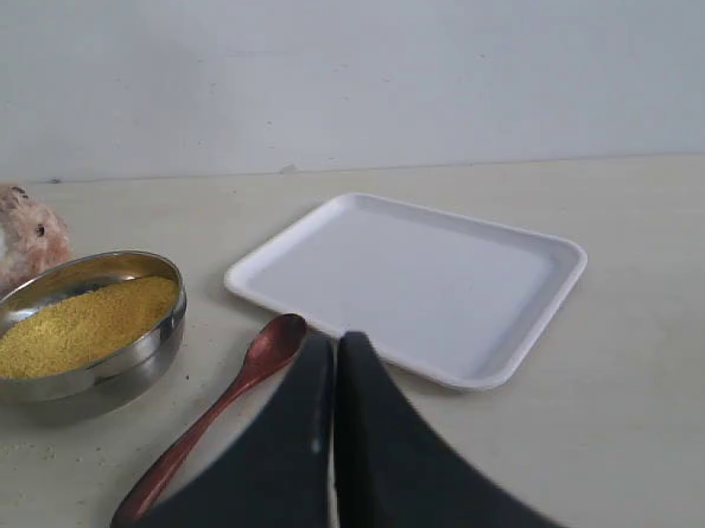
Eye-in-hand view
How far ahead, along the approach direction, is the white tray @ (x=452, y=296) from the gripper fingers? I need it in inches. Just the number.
12.0

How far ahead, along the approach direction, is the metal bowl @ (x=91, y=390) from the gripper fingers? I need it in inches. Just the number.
7.8

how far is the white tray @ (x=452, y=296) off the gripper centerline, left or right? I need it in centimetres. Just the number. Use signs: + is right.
9.4

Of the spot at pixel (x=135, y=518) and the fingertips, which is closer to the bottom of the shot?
the spot at pixel (x=135, y=518)

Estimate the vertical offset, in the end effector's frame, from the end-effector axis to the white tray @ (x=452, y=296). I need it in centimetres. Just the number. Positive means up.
-14.5

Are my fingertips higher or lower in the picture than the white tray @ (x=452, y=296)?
lower

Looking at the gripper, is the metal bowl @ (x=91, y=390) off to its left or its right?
left

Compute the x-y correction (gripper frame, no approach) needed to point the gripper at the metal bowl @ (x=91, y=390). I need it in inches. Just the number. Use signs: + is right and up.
-5.7, -5.9

